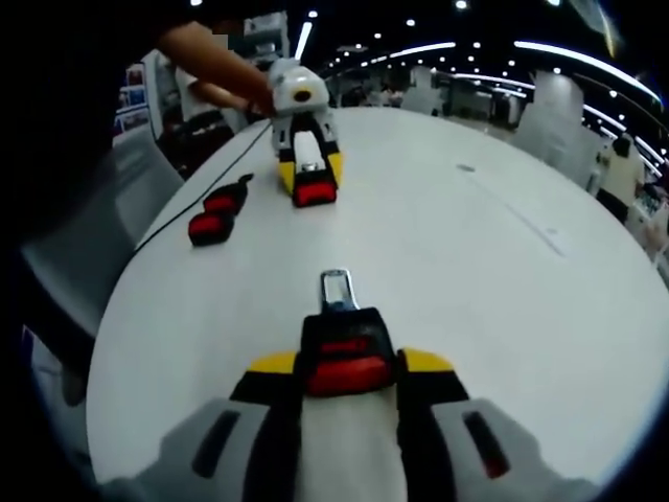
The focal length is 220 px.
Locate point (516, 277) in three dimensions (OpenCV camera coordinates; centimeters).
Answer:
(16.1, 2.0, 15.7)

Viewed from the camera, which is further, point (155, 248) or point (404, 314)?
point (155, 248)

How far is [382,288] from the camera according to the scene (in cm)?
16.3

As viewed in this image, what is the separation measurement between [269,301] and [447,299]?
0.442 feet

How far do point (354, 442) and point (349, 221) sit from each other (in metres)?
0.200

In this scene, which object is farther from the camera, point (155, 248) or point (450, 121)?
point (450, 121)

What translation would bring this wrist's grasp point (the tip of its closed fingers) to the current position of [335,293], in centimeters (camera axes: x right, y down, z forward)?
(-1.0, -3.5, 3.3)

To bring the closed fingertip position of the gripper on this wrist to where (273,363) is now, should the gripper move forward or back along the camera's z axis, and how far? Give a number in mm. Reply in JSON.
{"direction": "back", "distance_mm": 34}

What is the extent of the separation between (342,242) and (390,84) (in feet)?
21.844

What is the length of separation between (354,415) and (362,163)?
1.222 ft

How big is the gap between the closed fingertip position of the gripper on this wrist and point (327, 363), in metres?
0.031

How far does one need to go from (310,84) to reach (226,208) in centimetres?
19.2

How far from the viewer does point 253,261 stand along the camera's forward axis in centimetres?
19.3

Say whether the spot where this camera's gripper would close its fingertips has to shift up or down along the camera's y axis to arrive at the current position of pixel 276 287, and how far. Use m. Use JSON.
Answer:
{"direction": "up", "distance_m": 0.037}

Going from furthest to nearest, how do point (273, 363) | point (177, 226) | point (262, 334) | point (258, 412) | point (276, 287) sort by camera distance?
point (177, 226) → point (276, 287) → point (262, 334) → point (273, 363) → point (258, 412)

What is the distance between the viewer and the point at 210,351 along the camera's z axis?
125mm

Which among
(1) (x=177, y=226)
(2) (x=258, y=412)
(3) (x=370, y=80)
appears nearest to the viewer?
(2) (x=258, y=412)

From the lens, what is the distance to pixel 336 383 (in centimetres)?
9.4

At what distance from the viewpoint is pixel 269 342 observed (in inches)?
5.24

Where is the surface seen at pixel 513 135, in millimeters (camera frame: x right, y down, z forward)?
(4091, -2895, 3487)

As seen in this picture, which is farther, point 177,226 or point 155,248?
point 177,226

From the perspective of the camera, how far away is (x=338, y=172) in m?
0.280

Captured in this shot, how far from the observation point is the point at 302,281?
172 mm

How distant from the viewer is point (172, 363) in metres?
0.114

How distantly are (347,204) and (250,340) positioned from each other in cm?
18.6

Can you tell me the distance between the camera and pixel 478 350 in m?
0.116

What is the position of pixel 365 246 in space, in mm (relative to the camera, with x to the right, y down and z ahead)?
(20, -9, 200)
